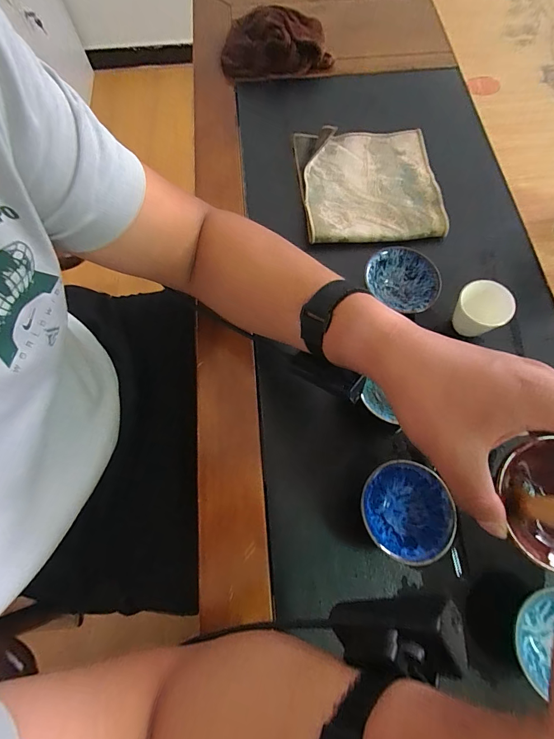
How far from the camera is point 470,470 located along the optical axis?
21.2 centimetres

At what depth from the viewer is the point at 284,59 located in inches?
21.68

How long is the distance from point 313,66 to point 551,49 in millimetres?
387

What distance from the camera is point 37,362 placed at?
0.913ft

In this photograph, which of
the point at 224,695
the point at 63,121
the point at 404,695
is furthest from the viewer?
the point at 63,121

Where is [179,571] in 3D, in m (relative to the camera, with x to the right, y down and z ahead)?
(-0.124, 0.259, 0.438)

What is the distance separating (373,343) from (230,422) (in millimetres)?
196

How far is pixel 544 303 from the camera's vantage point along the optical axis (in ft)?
1.413

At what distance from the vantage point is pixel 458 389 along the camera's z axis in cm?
21.4

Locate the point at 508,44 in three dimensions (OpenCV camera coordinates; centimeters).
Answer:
(38.1, -53.2, 58.9)

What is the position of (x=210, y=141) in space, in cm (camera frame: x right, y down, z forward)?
(-9.5, -32.2, 50.4)

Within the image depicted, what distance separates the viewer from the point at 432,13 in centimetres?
60.6

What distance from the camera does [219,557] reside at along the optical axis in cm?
32.1

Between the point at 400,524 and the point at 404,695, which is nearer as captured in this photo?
the point at 404,695

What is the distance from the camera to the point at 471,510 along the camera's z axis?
21.8cm

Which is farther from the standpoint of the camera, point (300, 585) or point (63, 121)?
point (300, 585)

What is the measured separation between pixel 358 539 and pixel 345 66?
694 mm

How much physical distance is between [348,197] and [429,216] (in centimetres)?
10.9

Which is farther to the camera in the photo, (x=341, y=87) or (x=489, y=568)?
(x=341, y=87)

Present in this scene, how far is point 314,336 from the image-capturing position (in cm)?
27.6

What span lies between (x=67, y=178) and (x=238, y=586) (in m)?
0.347

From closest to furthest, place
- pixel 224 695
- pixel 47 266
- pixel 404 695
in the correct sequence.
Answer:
1. pixel 404 695
2. pixel 224 695
3. pixel 47 266

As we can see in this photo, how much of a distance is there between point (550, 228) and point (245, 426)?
460 millimetres
